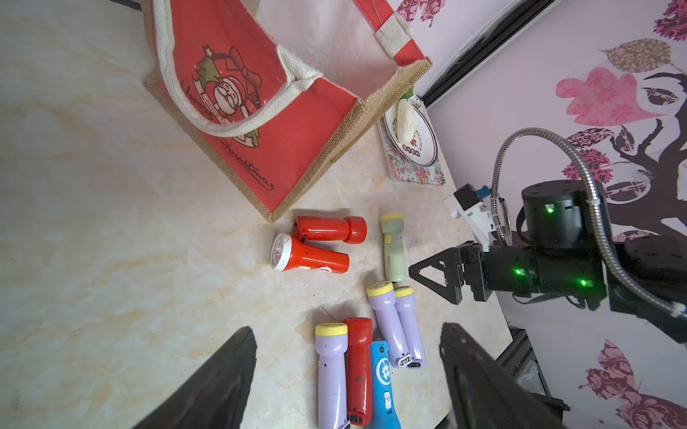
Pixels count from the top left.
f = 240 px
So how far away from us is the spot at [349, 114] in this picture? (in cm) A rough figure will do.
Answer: Its depth is about 20 centimeters.
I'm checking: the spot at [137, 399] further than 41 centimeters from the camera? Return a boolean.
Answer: False
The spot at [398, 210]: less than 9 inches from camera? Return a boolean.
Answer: False
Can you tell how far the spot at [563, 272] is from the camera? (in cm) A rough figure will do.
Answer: 28 centimeters or so.
